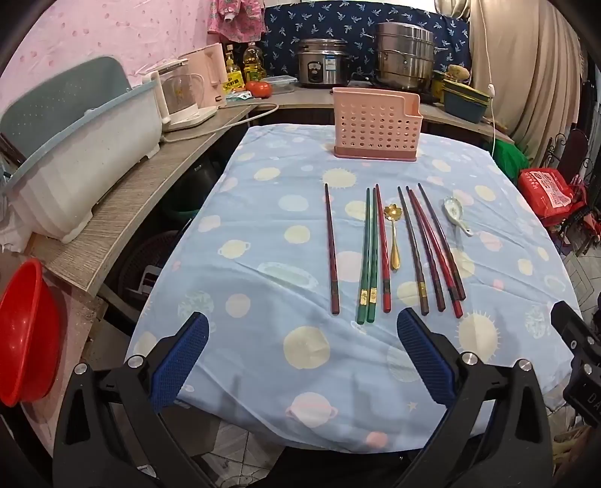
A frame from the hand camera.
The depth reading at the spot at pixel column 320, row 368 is 0.194 metres.
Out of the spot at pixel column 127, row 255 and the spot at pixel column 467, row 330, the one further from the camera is the spot at pixel column 127, row 255.
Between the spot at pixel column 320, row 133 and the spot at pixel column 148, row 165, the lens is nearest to the spot at pixel column 148, row 165.
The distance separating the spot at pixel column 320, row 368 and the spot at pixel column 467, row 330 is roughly 0.169 metres.
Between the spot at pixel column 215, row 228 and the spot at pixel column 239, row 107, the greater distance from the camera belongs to the spot at pixel column 239, row 107.
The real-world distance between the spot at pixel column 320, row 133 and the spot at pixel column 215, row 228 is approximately 0.397 metres.
